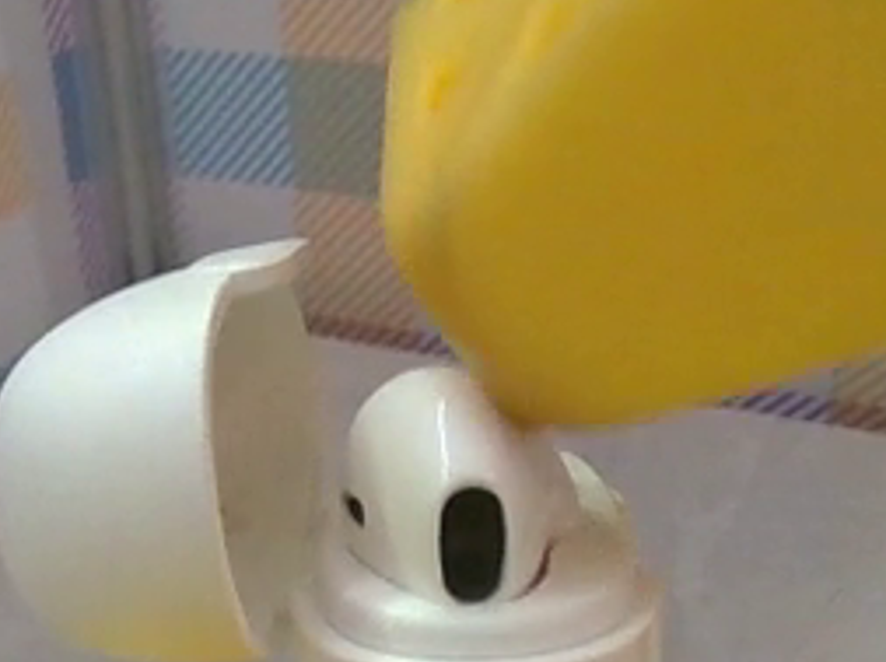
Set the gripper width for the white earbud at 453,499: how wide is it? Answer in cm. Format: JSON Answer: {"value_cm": 1.3}
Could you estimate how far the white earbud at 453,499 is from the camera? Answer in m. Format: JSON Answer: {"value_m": 0.069}
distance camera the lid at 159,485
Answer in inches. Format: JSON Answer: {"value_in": 2.6}
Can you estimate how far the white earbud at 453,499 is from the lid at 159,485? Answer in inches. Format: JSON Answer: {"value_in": 0.6}
